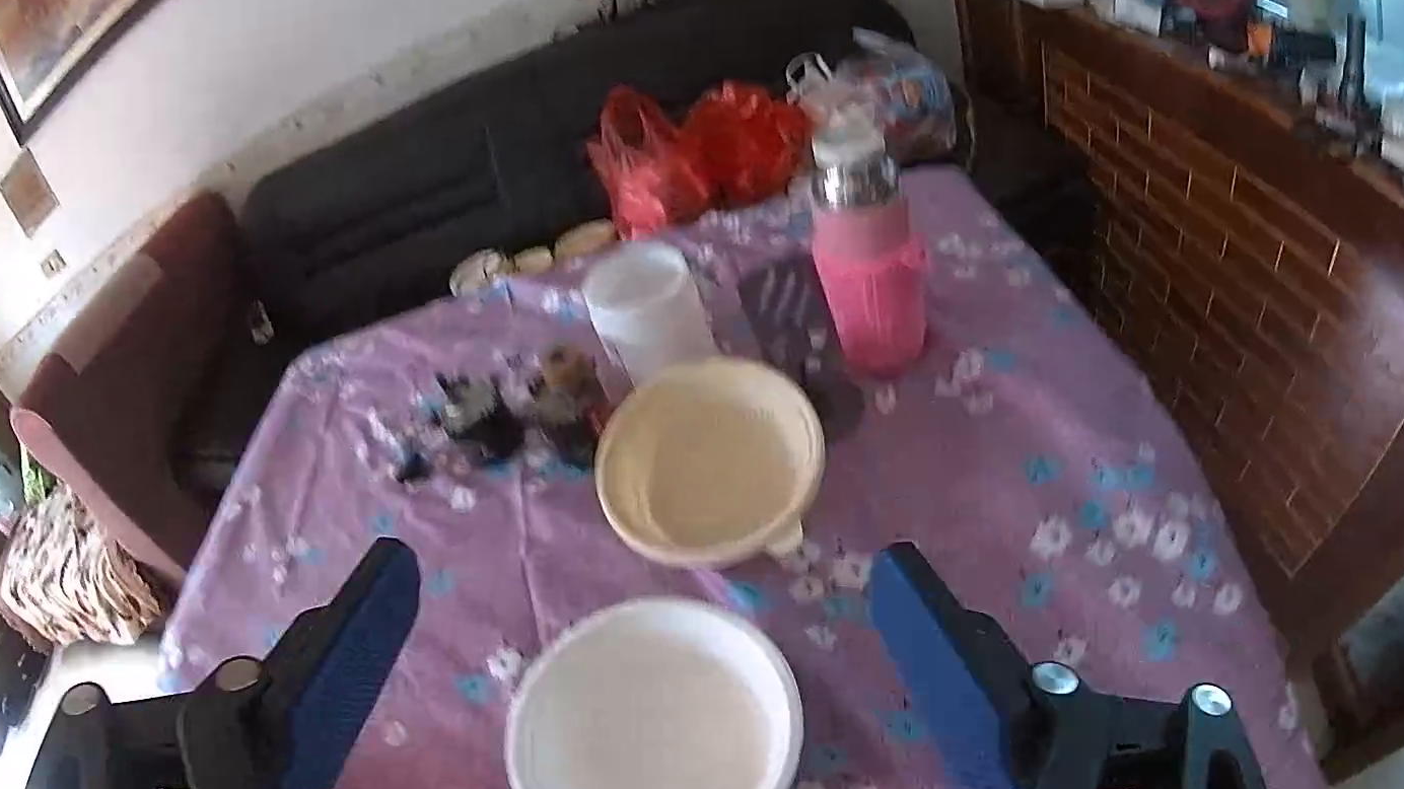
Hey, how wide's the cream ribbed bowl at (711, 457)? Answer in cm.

14.9cm

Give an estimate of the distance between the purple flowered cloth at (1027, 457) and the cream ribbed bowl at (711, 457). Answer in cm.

They're about 22.2cm apart.

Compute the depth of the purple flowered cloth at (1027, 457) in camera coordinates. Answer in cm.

35.5cm.

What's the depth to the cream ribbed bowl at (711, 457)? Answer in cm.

Roughly 43.7cm.

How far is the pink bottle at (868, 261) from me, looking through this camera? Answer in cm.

The depth is 39.1cm.

